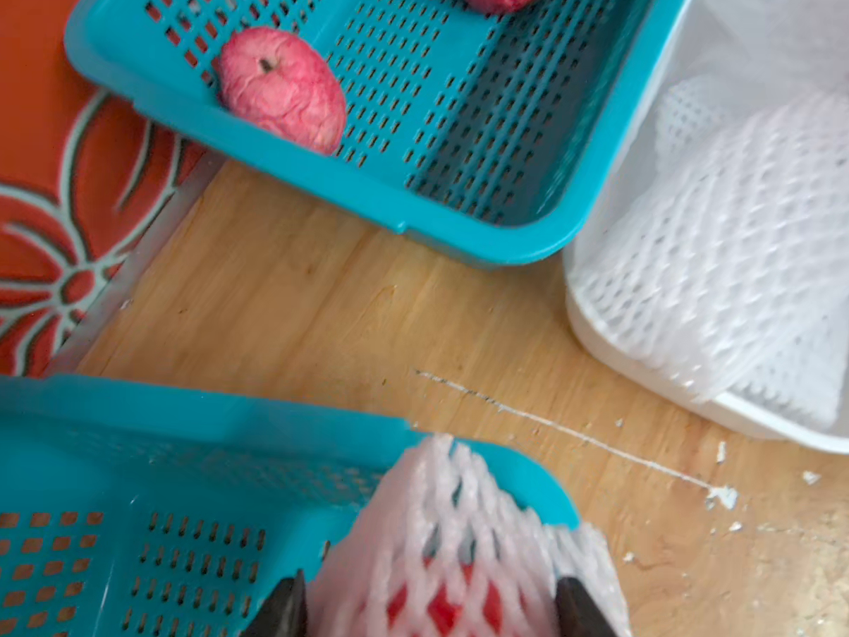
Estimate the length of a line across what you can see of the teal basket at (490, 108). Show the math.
Real size ≈ 23.1 cm
Opposite edges: (121, 94), (642, 94)
Size in pixels = 642 − 121 = 521 px
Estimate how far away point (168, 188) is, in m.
0.333
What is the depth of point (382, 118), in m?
0.320
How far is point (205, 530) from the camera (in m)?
0.257
